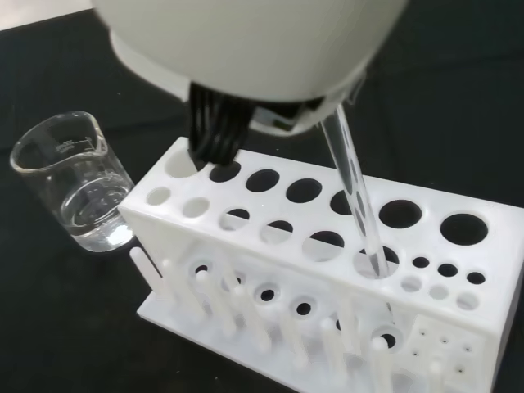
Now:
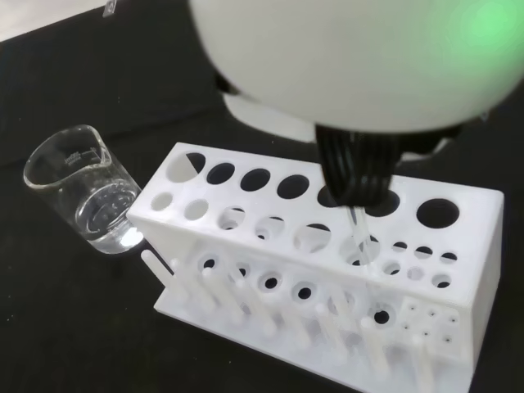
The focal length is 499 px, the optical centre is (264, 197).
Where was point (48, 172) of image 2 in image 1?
[39, 159]
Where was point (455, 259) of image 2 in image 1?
[483, 279]
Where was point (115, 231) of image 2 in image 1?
[102, 227]
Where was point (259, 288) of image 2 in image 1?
[254, 300]
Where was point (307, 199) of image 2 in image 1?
[319, 204]
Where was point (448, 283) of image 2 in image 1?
[475, 305]
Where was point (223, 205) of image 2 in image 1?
[226, 204]
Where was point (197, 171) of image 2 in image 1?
[198, 168]
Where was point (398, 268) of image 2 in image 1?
[418, 286]
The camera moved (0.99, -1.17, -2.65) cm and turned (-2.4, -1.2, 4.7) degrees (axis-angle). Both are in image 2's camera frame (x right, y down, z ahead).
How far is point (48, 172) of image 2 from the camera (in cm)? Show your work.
In image 1: (39, 159)
Lens distortion: small
With the camera's turn undone = (39, 159) rotated by (2.4, 1.2, -4.7) degrees = (48, 156)
Disparity in y = 156 − 172 = -16 px
Pixels from centre = 156 − 197 = -41 px
Depth = (focal length × move down − pixels from centre × move ahead) / disparity = (499 × (-1.17) − (-41) × (-2.65)) / (-16) = (-583.83 − 108.65) / (-16) = -692.48 / (-16) = 43.3 cm
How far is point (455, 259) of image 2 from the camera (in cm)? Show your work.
In image 1: (483, 279)
Lens distortion: small
With the camera's turn undone = (483, 279) rotated by (2.4, 1.2, -4.7) degrees = (500, 240)
Disparity in x = 500 − 455 = 45 px
Pixels from centre = 500 − 264 = 236 px
Depth = (focal length × move right − pixels from centre × move ahead) / disparity = (499 × 0.99 − 236 × (-2.65)) / 45 = (494.01 − (-625.4)) / 45 = 1119.41 / 45 = 24.9 cm
